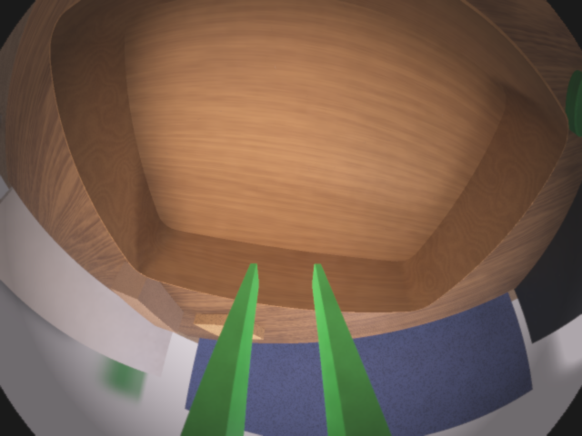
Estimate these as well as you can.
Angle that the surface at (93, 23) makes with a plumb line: 0 deg
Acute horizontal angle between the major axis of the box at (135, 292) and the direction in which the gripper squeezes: 84 deg
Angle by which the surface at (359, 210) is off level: 0 deg
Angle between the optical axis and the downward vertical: 44 deg
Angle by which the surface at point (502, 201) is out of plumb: 0 deg
